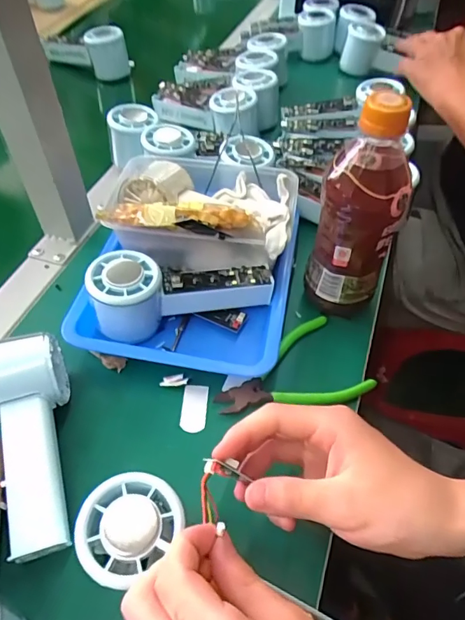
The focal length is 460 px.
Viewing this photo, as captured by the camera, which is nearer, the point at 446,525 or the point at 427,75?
the point at 446,525

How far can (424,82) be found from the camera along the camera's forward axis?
63.1 cm

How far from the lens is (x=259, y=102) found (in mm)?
563

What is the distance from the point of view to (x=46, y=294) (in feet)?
1.398

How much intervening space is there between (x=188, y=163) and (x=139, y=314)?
0.550 feet

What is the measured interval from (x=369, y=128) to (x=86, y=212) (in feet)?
0.973

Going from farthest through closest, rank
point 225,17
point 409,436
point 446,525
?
point 225,17, point 409,436, point 446,525

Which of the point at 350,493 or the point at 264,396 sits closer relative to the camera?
the point at 350,493

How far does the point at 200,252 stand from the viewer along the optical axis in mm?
412

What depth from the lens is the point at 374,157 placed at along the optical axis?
0.337 meters

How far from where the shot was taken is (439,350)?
83.5 centimetres

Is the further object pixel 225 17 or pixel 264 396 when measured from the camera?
pixel 225 17

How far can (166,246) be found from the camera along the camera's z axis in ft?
1.341

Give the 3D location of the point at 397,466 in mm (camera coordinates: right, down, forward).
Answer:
(94, 89, 260)

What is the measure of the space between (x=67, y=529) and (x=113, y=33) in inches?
27.41

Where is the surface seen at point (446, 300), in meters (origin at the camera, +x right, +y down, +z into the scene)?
(0.312, -0.013, 0.669)

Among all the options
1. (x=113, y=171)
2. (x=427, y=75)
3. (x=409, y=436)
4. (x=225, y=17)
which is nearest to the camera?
(x=409, y=436)

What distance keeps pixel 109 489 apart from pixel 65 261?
10.55 inches

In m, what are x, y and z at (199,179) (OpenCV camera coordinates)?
(-0.034, -0.133, 0.465)

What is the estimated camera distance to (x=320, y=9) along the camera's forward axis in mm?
732

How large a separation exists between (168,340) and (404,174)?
22.2 centimetres

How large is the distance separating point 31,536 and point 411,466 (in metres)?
0.229

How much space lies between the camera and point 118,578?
234 millimetres
